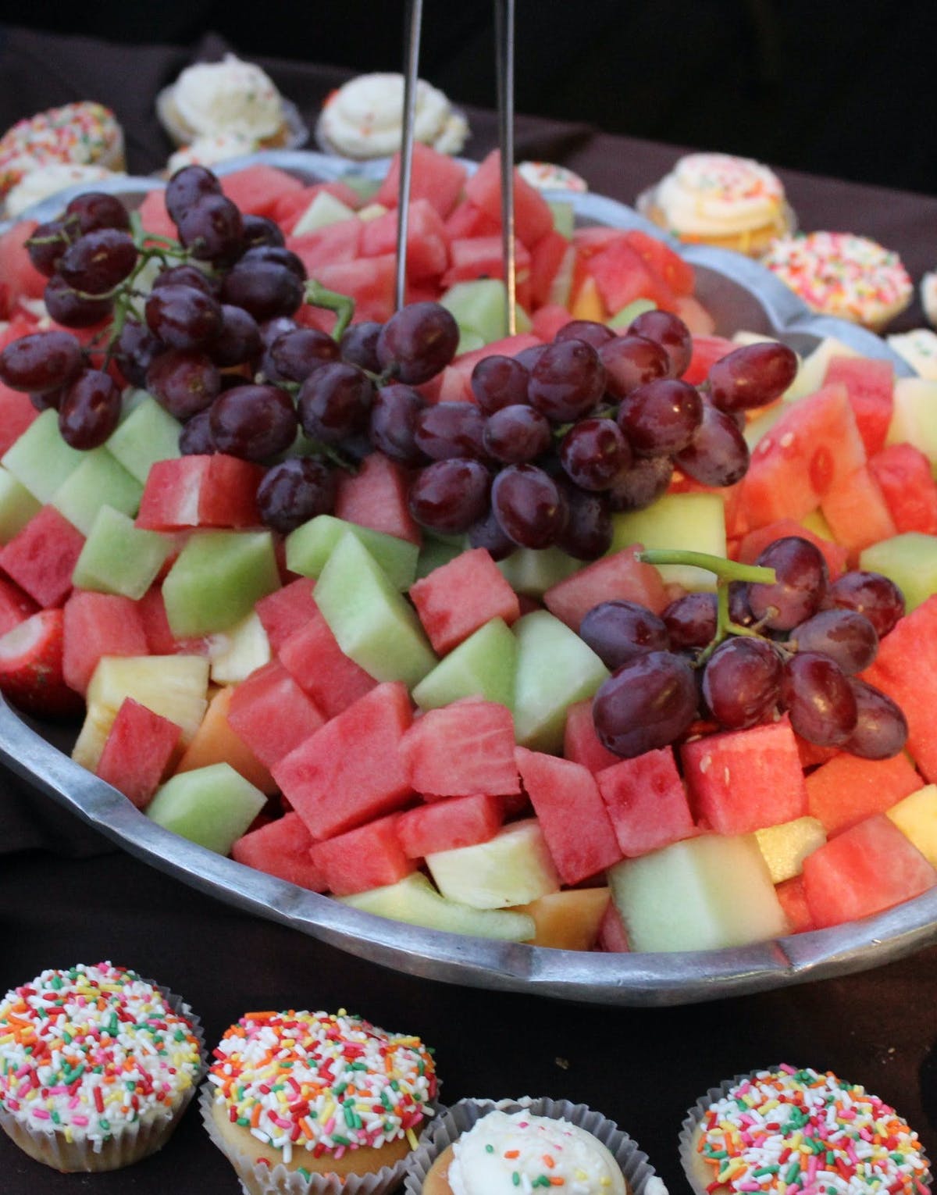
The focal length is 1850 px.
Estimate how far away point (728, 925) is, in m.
0.421
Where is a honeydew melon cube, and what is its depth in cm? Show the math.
Location: (440, 910)
Edges: (340, 897), (536, 931)
Size in the image = √((536 − 340)² + (931 − 897)²) = 199 px
Physical size ≈ 4.7 cm
Distance from the camera = focal length × physical size ÷ size in the image = 1850 × 4.7 ÷ 199 = 43.7 cm
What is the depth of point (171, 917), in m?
0.480
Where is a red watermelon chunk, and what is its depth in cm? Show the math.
Location: (350, 765)
Edges: (305, 822), (407, 694)
Size in the image = √((407 − 305)² + (822 − 694)²) = 164 px
Physical size ≈ 4.0 cm
Distance from the camera = focal length × physical size ÷ size in the image = 1850 × 4.0 ÷ 164 = 45.1 cm
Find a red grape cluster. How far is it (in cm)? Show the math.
Location: (752, 658)
Edges: (603, 683), (891, 629)
Size in the image = √((891 − 603)² + (683 − 629)²) = 293 px
Physical size ≈ 6.9 cm
Distance from the camera = focal length × physical size ÷ size in the image = 1850 × 6.9 ÷ 293 = 43.6 cm
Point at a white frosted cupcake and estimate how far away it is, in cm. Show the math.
Location: (382, 119)
Edges: (319, 119), (465, 119)
Size in the image = 465 − 319 = 146 px
Physical size ≈ 6.6 cm
Distance from the camera = focal length × physical size ÷ size in the image = 1850 × 6.6 ÷ 146 = 83.6 cm
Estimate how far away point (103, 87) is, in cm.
87.9
